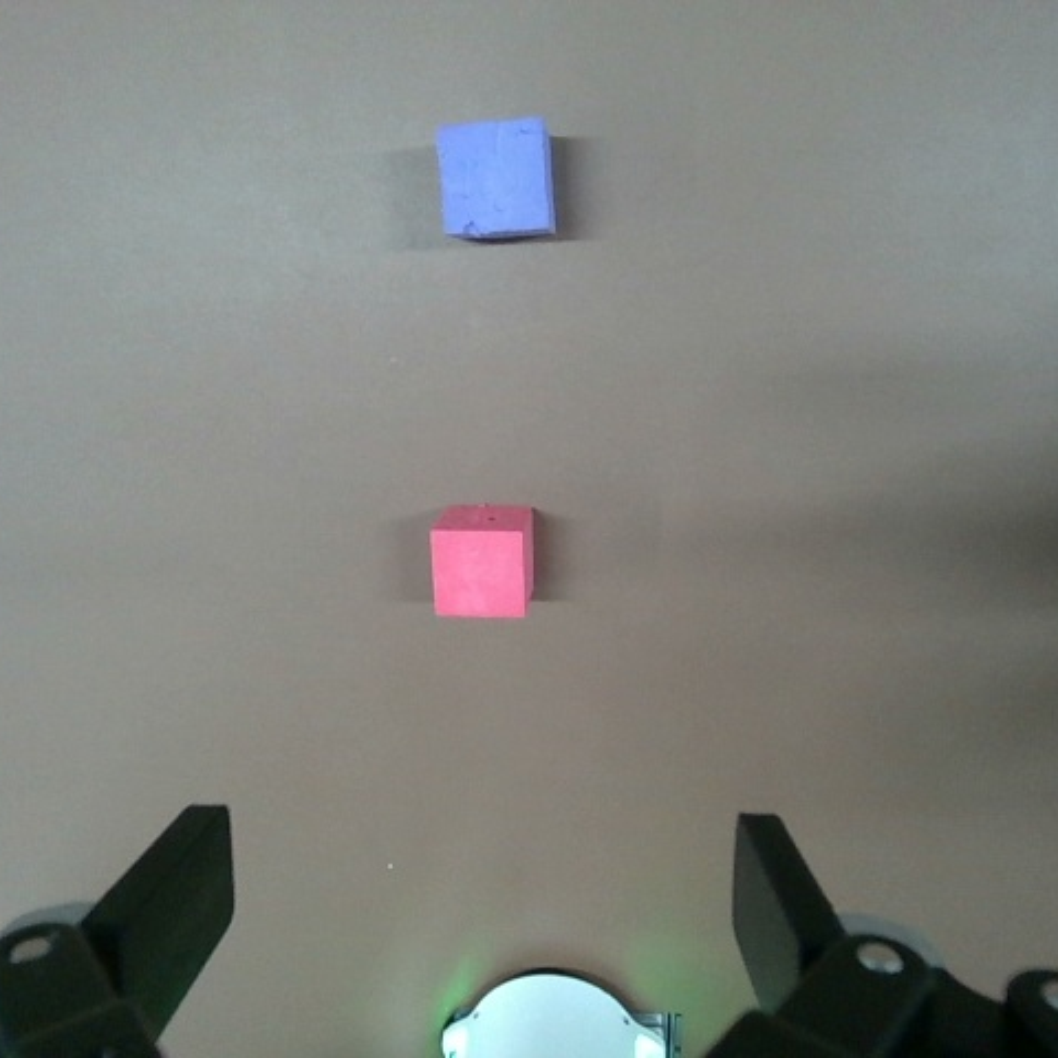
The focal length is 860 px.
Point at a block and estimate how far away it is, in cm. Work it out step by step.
Position in the image: (494, 164)
Edge pixels: (491, 122), (501, 236)
Apparent span = √((501 − 491)² + (236 − 122)²) = 114 px
Actual span ≈ 6.1 cm
Depth = focal length × actual span / apparent span = 860 × 6.1 / 114 = 46.0 cm
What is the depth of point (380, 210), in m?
0.55
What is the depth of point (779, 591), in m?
0.60
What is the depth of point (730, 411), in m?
0.57
